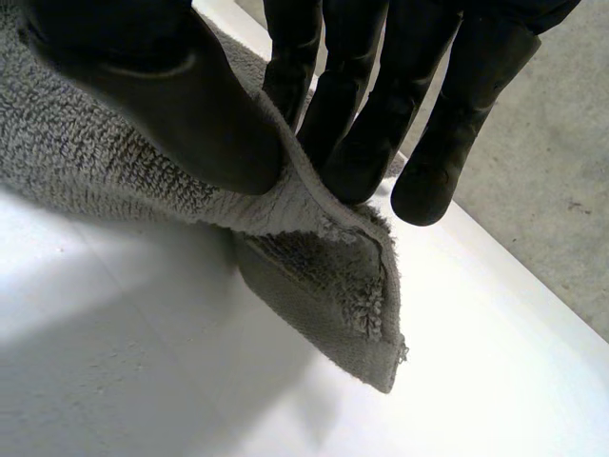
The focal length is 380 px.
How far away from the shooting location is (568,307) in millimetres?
520

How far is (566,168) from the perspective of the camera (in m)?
0.51

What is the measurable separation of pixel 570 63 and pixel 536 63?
0.127ft

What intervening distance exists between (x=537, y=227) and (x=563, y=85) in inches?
7.68

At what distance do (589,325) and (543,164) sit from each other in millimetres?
243

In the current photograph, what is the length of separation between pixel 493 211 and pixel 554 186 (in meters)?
0.09

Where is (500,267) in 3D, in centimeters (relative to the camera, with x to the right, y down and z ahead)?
(25.4, 5.3, 47.6)

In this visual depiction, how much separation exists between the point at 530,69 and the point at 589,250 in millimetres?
263

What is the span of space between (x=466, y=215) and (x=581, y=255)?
0.16 metres

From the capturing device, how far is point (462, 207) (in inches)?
23.03

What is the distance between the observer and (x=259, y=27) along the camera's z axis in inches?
26.47

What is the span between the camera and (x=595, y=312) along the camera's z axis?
1.741 ft

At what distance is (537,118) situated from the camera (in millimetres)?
514

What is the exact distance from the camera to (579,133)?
0.49 meters

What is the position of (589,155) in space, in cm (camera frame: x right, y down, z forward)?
(38.4, -9.3, 49.5)

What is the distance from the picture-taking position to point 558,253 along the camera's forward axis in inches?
21.13

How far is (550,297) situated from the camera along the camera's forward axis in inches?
19.80

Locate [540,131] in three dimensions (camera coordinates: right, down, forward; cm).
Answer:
(33.2, -13.0, 51.5)
